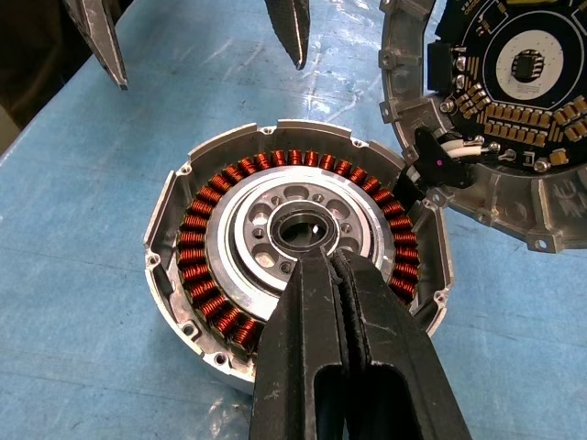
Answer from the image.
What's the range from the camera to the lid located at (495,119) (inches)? Around 4.1 in.
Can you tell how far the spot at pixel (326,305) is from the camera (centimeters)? Around 6.8 cm.
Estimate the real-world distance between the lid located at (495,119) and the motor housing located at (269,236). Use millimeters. Around 76 mm.
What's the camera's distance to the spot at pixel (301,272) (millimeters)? Around 79 mm.
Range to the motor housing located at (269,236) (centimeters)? Around 11.4 cm.
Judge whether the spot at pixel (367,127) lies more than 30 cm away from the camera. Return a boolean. False
